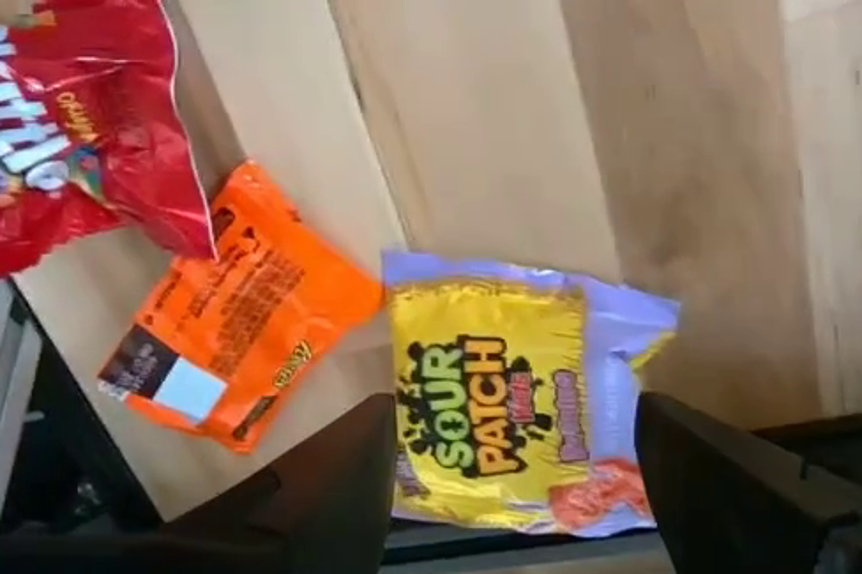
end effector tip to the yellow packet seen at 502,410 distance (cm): 3.7
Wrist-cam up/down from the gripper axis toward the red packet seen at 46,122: up
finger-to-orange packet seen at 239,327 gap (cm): 9.1
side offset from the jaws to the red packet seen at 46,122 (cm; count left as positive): 10.5
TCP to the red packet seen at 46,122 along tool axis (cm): 3.8
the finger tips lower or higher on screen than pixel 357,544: higher
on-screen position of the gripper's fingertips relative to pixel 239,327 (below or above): below
